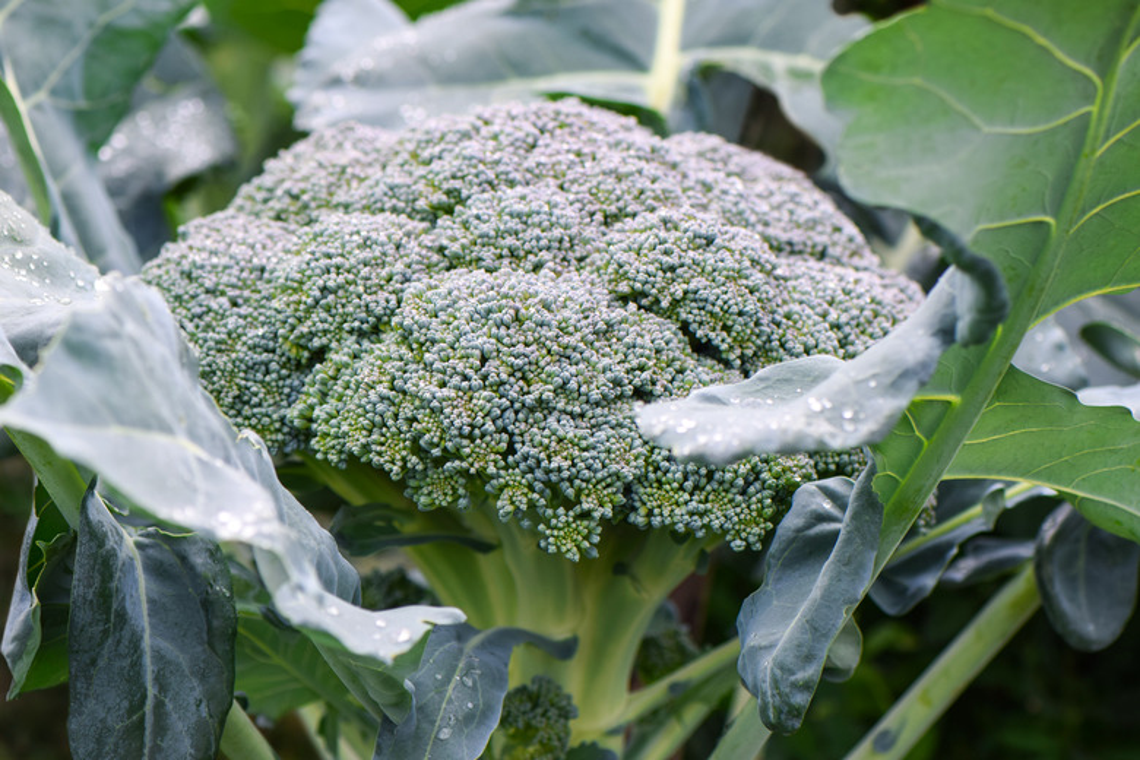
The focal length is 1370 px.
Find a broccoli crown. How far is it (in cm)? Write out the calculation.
Position in the image: (523, 312)
Opposite edges: (149, 276), (892, 323)
Size in pixels = sqrt((892 - 149)**2 + (323 - 276)**2) = 744 px
True size ~ 16.2 cm
Distance from the camera = focal length * true size / size in pixels = 1370 * 16.2 / 744 = 29.8 cm
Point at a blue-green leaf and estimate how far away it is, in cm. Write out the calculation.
Position in the image: (807, 595)
Opposite edges: (763, 721), (871, 466)
Size in pixels = sqrt((871 - 763)**2 + (721 - 466)**2) = 277 px
True size ~ 5.3 cm
Distance from the camera = focal length * true size / size in pixels = 1370 * 5.3 / 277 = 26.2 cm
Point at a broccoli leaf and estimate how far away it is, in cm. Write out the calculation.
Position in the image: (816, 393)
Opposite edges: (658, 443), (991, 323)
Size in pixels = sqrt((991 - 658)**2 + (443 - 323)**2) = 354 px
True size ~ 6.0 cm
Distance from the camera = focal length * true size / size in pixels = 1370 * 6.0 / 354 = 23.2 cm
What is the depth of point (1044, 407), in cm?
26.3
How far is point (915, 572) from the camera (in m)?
0.321
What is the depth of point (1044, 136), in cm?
22.9
